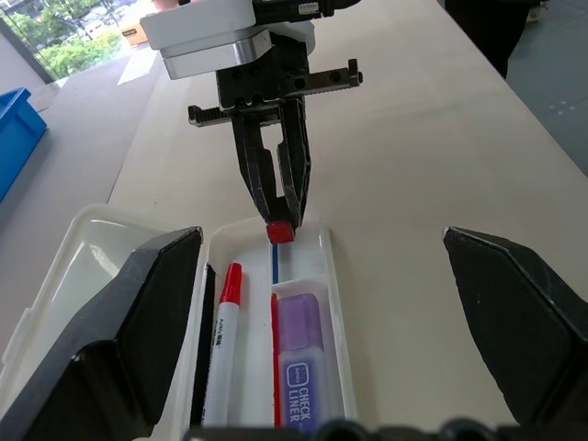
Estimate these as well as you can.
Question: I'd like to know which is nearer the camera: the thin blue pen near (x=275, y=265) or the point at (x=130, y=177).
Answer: The thin blue pen near (x=275, y=265)

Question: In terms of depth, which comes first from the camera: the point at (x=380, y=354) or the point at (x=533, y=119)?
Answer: The point at (x=380, y=354)

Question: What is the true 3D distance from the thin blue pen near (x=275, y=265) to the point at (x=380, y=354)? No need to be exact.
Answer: 9 cm

